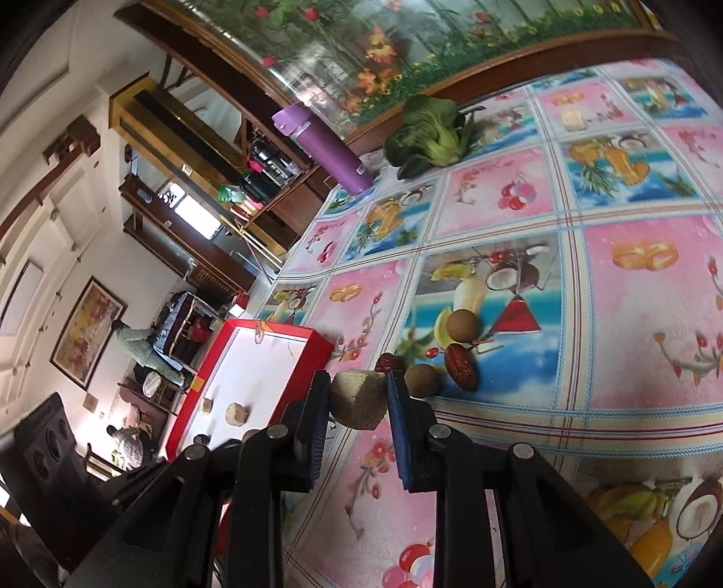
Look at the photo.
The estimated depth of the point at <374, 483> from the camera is 6.0 in.
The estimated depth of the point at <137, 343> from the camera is 112.6 in.
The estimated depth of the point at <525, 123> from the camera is 10.4 in.
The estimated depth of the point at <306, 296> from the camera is 15.1 in.
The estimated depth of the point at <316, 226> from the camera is 20.3 in.
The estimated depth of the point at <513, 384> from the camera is 5.3 in.
